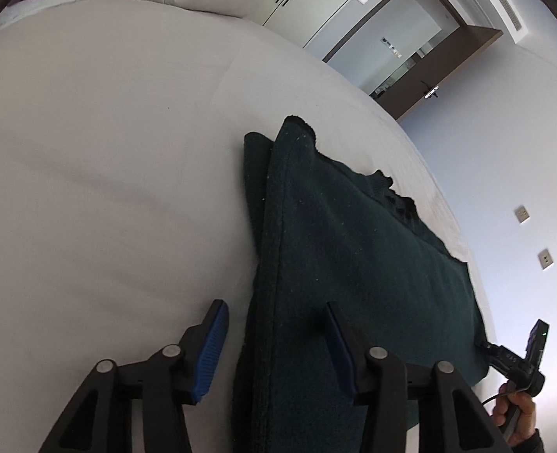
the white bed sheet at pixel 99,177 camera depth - 4 in
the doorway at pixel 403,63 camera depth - 104 in
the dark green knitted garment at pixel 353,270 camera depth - 6 in
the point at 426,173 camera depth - 29 in
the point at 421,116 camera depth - 67 in
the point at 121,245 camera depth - 4 in
